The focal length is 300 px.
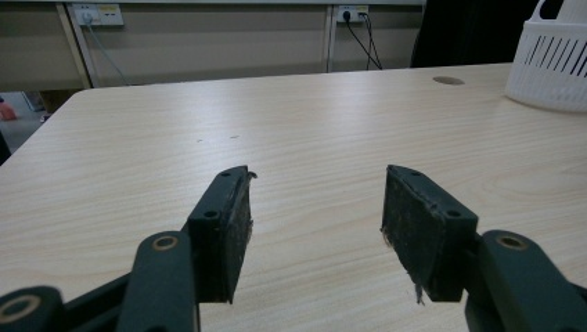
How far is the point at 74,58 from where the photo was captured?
4.228 ft

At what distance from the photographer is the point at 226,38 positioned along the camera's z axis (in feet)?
4.755

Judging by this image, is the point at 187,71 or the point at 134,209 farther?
the point at 187,71

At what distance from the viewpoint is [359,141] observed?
298mm

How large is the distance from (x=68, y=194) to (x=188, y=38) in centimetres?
137.5

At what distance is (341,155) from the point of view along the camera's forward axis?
0.897ft

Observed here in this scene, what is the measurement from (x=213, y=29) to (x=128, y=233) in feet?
4.705

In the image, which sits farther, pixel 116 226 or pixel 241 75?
pixel 241 75

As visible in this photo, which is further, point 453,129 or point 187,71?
point 187,71

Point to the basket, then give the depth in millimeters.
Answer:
(551, 65), 351 millimeters

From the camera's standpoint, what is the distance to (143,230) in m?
0.184

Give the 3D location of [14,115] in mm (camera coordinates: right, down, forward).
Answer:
(-1683, -306, 1799)

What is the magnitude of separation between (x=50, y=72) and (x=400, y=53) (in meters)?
1.788

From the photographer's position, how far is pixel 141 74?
1.413 meters

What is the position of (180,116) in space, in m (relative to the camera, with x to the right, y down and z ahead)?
(-0.127, -0.056, 0.338)

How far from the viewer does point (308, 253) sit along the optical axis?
0.172m

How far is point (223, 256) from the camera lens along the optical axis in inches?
2.87

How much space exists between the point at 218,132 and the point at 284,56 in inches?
55.16
